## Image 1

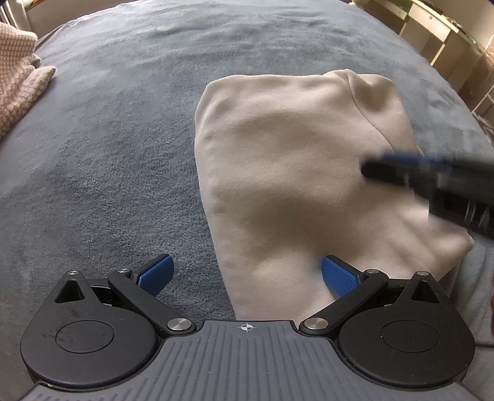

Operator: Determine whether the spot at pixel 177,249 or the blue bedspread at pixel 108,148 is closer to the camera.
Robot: the spot at pixel 177,249
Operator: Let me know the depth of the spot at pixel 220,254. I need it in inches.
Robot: 5.9 in
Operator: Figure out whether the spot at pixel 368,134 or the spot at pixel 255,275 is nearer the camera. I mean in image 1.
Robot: the spot at pixel 255,275
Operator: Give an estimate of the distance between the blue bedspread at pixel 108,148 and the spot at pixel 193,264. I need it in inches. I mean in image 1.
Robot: 6.1 in
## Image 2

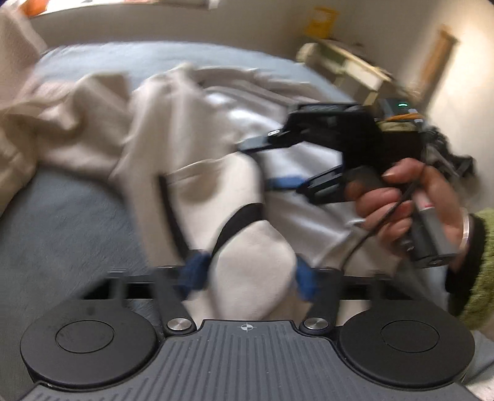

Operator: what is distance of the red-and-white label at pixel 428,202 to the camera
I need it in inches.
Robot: 5.9 in
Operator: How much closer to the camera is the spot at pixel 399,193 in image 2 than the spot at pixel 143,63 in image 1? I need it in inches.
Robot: 4.7 in
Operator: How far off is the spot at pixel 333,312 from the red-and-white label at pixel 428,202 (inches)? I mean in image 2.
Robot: 5.8 in
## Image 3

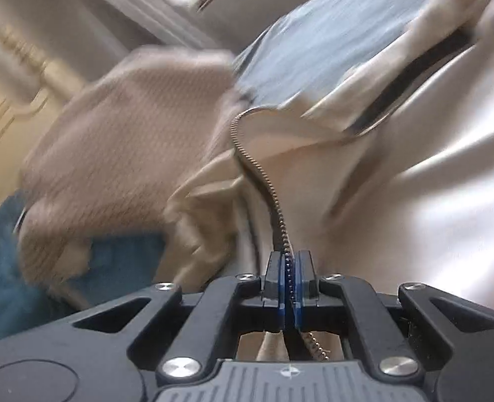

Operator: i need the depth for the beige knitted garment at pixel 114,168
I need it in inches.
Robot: 18.6 in
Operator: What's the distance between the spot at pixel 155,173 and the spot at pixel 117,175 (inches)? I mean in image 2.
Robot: 1.7 in
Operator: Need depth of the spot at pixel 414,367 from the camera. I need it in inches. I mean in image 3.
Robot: 2.4 in
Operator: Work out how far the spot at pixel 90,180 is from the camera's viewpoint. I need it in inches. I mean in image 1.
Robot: 7.6 in
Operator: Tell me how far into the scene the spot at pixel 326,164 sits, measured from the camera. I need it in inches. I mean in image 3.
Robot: 10.3 in
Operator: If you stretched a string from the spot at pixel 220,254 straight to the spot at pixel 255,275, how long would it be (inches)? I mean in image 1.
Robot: 1.1 in
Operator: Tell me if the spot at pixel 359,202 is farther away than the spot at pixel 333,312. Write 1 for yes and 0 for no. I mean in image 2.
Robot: 1
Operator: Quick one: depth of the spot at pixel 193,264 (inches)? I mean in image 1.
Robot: 6.8 in
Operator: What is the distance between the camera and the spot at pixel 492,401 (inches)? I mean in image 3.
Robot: 1.8 in
